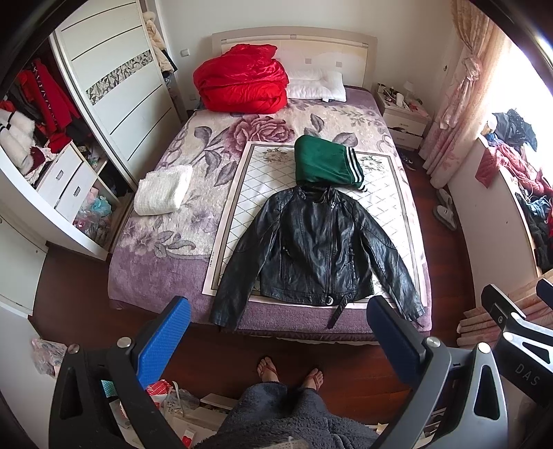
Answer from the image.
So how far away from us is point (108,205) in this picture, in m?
1.357
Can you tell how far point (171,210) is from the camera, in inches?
35.6
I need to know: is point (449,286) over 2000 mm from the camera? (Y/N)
N
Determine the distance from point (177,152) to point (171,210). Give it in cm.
45.9
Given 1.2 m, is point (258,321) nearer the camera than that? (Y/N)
Y
